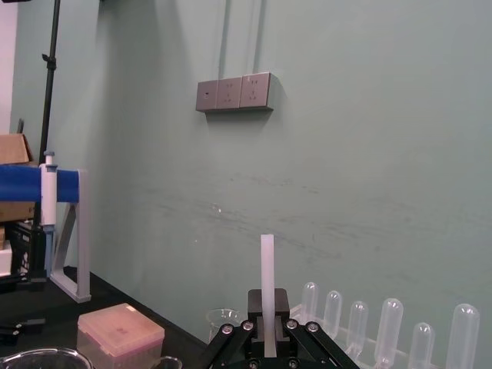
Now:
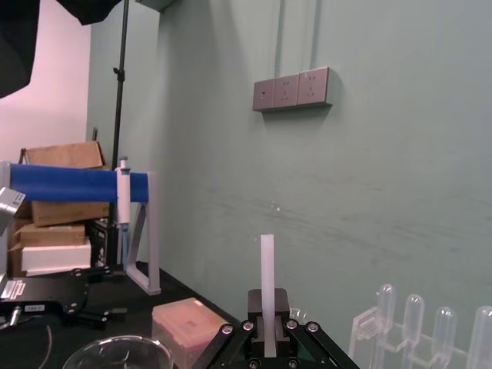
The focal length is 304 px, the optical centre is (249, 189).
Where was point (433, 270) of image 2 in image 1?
[360, 268]
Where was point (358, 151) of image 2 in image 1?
[296, 155]
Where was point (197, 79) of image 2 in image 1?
[139, 75]
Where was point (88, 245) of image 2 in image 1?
[8, 250]
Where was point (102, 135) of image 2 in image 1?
[29, 128]
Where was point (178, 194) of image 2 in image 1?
[116, 194]
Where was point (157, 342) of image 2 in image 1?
[76, 353]
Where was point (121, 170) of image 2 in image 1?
[47, 166]
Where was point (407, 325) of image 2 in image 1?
[327, 319]
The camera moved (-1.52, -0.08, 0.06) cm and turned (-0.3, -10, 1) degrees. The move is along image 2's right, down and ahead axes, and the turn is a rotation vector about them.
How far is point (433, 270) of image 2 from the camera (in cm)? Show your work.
Match in image 1: (360, 268)
Lens distortion: small
With the camera's turn undone = (360, 268) rotated by (0.3, 10, -1) degrees = (426, 270)
Shift in x = 426 - 433 = -7 px, too small to triangulate
Depth by eye ≈ 58.8 cm
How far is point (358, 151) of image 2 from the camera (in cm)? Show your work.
Match in image 1: (296, 155)
Lens distortion: small
With the camera's turn undone = (296, 155) rotated by (0.3, 10, -1) degrees = (352, 151)
Shift in x = 352 - 358 = -6 px, too small to triangulate
Depth by eye ≈ 71.1 cm
